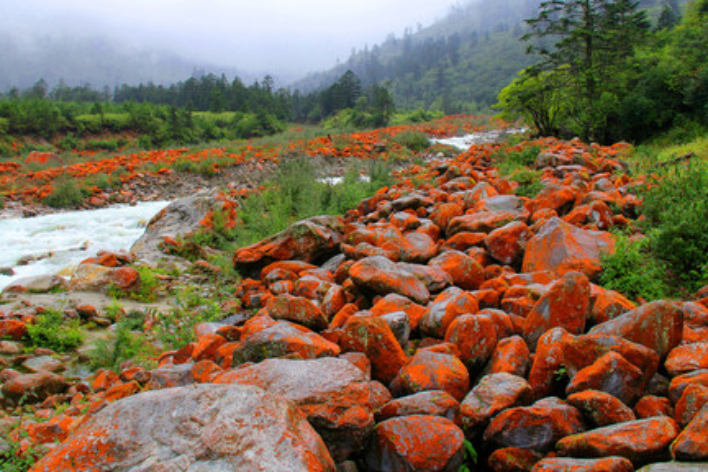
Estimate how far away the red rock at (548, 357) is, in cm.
236.4
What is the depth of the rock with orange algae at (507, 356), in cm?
252.0
